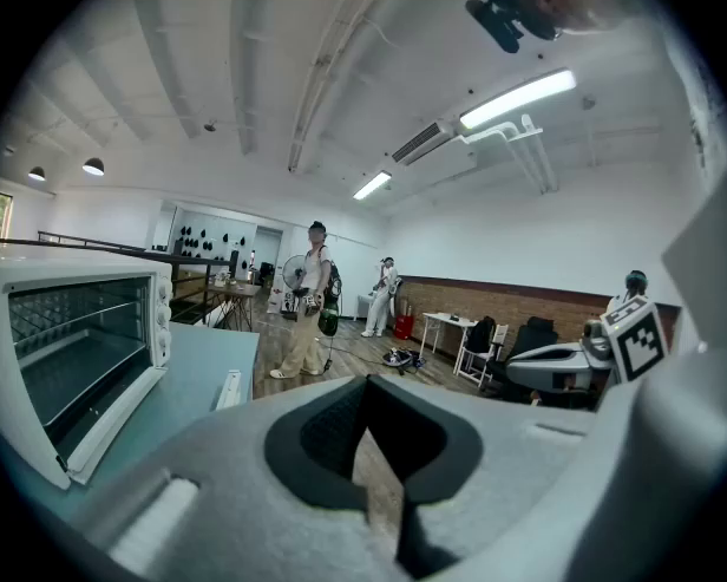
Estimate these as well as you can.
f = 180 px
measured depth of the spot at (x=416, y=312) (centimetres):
371
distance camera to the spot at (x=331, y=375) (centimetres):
184
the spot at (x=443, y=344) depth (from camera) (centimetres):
297
